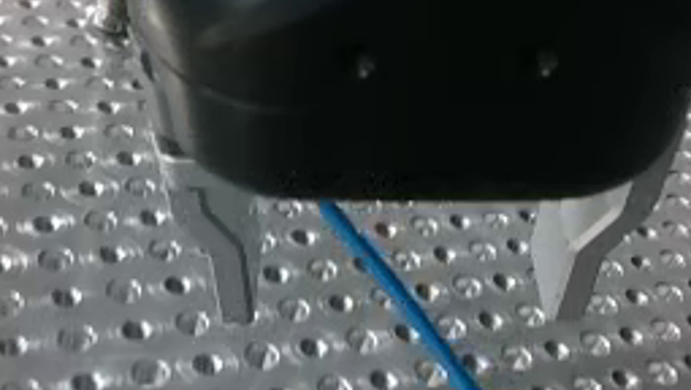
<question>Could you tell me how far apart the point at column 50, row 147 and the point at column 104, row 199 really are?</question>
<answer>2.8 centimetres</answer>
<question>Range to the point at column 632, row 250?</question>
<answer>28.2 centimetres</answer>
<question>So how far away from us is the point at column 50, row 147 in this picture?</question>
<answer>24.9 centimetres</answer>
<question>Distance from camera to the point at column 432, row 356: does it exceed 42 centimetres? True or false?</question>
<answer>false</answer>
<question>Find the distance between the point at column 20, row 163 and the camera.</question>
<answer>24.2 centimetres</answer>
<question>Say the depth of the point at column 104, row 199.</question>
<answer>23.6 centimetres</answer>
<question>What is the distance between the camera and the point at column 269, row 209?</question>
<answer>25.1 centimetres</answer>
